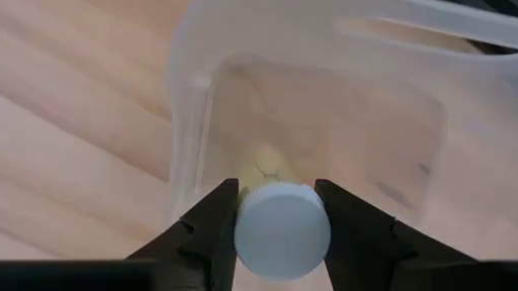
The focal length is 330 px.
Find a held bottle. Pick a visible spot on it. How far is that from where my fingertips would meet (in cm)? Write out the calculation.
Where the fingertips would meet: pixel (281, 191), depth ≈ 10.9 cm
Held bottle: pixel (280, 229), depth ≈ 8.8 cm
Forward = object depth - fingertip depth = 8.8 - 10.9 = -2.1 cm
Right of the fingertips ≈ -0.2 cm
Down from the fingertips ≈ 0.7 cm
Straight-line distance = sqrt(forward^2 + right^2 + down^2) = sqrt((-2.1)^2 + (-0.2)^2 + 0.7^2) = 2.2 cm
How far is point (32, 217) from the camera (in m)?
0.150
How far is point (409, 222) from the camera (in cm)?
17.3
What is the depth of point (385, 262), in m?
0.062
